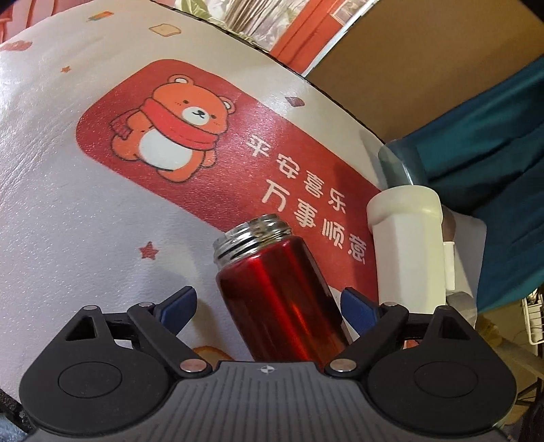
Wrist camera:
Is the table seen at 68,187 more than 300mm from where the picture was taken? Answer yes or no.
no
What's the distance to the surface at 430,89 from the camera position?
362mm
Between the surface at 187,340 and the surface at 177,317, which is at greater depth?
the surface at 187,340
